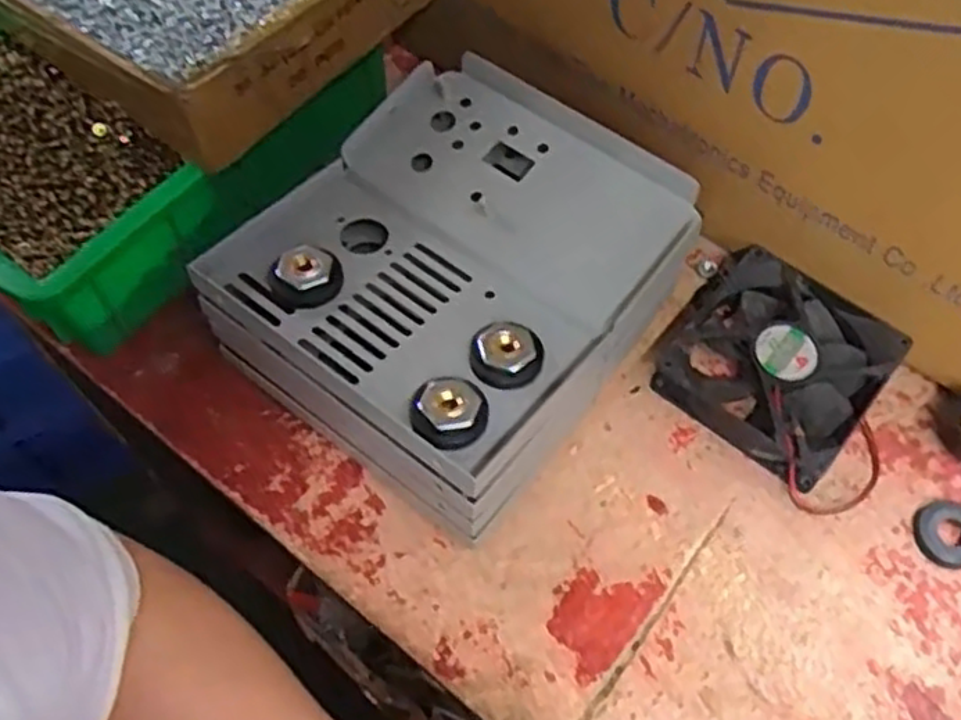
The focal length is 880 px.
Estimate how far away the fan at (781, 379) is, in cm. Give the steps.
Opposite edges: (666, 327), (879, 475)
Real size ~ 12.7 cm
Apparent size = sqrt((879 - 666)**2 + (475 - 327)**2) = 259 px
Distance = focal length * real size / apparent size = 880 * 12.7 / 259 = 43.2 cm
